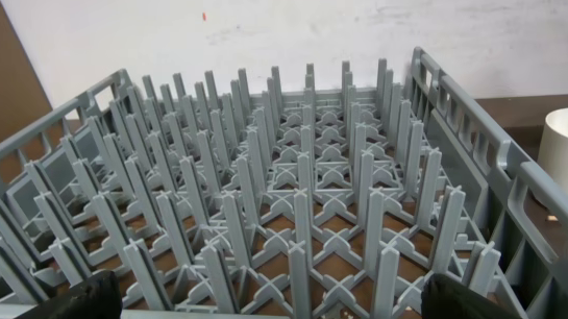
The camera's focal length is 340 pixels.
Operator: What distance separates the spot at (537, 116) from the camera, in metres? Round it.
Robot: Estimated at 0.50 m.
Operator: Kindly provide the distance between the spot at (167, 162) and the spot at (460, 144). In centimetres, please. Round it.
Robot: ~32 cm
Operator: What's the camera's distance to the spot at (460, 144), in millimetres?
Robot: About 353 mm from the camera.
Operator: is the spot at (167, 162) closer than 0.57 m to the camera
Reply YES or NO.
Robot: YES
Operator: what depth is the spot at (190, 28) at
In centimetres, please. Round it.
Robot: I'd say 56 cm.
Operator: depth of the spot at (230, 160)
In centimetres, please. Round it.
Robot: 45 cm or so.
